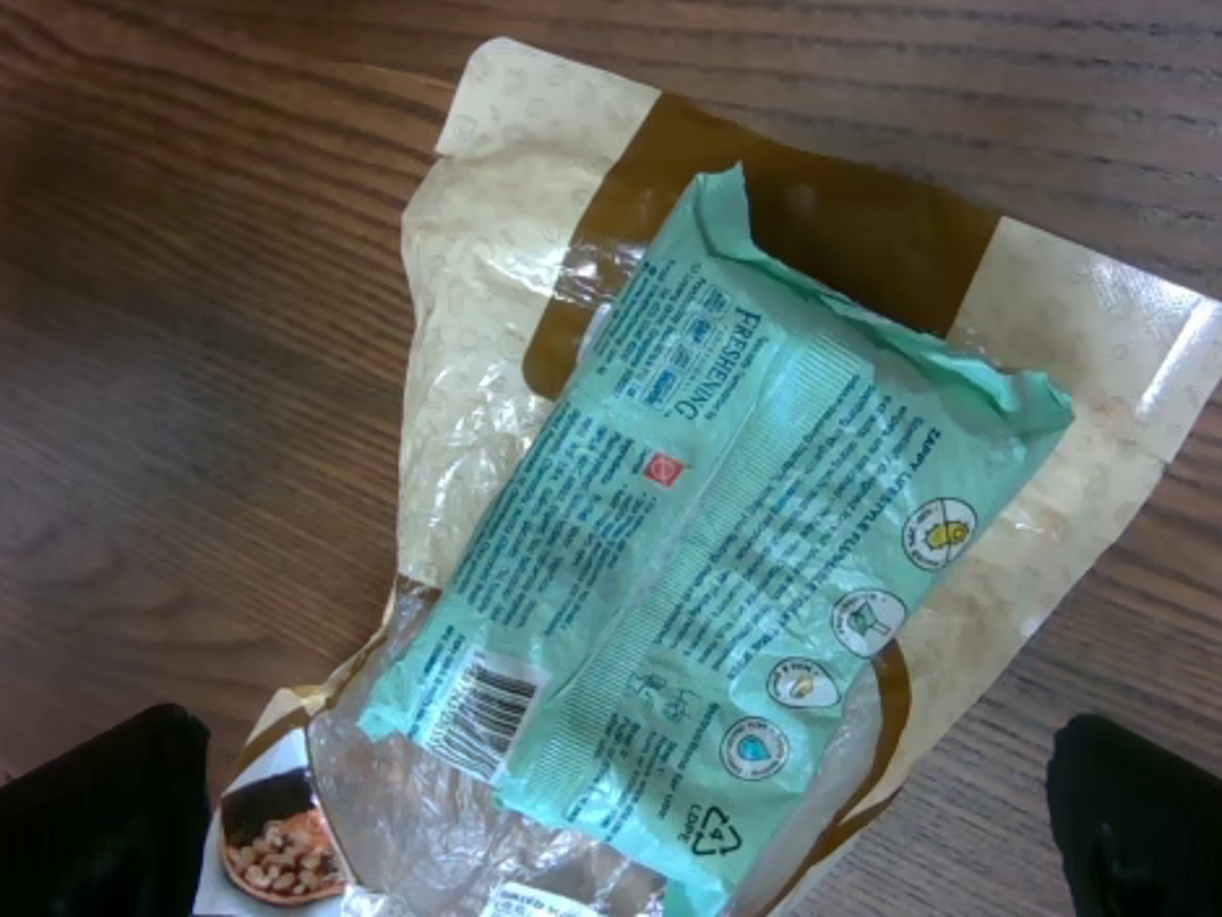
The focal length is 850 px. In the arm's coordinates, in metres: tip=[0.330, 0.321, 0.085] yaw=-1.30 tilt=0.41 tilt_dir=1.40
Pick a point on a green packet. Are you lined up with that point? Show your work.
Green packet: pixel (777, 459)
Where the gripper would land: (762, 574)
Error right in the picture ≈ 0.001 m
Error up in the picture ≈ 0.020 m
Picture right, in the arm's axes = (cos(yaw), sin(yaw)) = (cos(-1.30), sin(-1.30)) = (0.267, -0.964)
Picture up, in the arm's axes = (-sin(yaw), cos(yaw)) = (0.964, 0.267)
Move = error right · picture right + error up · picture up = 0.001 · (0.267, -0.964) + 0.020 · (0.964, 0.267) = (0.020, 0.004) m
Target = tip + move = (0.330, 0.321) + (0.020, 0.004) = (0.350, 0.325) m
Length of the move = √(0.020² + 0.004²) = 0.02040 m
Lined up (within 0.02 m)? 0.02040 ≥ 0.02, so no
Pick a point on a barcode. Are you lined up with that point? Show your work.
Barcode: pixel (483, 717)
Where the gripper would land: (762, 574)
Error right in the picture ≈ -0.045 m
Error up in the picture ≈ -0.029 m
Picture right, in the arm's axes = (cos(yaw), sin(yaw)) = (cos(-1.30), sin(-1.30)) = (0.267, -0.964)
Picture up, in the arm's axes = (-sin(yaw), cos(yaw)) = (0.964, 0.267)
Move = error right · picture right + error up · picture up = -0.045 · (0.267, -0.964) + (-0.029) · (0.964, 0.267) = (-0.040, 0.036) m
Target = tip + move = (0.330, 0.321) + (-0.040, 0.036) = (0.290, 0.357) m
Length of the move = √((-0.040)² + 0.036²) = 0.054 m
Lined up (within 0.02 m)? 0.054 ≥ 0.02, so no
